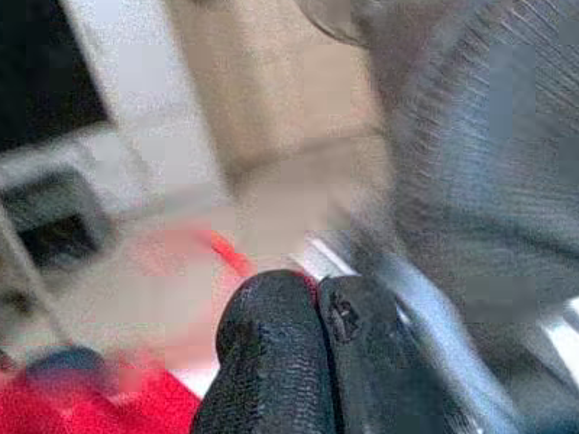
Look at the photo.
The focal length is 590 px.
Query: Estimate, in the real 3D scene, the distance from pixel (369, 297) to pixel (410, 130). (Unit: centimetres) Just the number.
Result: 46.5
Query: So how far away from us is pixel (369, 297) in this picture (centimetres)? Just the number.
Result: 8.1
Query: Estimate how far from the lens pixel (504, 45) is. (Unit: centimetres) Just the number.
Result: 48.0
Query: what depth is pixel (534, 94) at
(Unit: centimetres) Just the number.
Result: 48.9
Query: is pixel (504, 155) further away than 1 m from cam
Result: no
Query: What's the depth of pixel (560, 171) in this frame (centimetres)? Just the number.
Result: 48.9
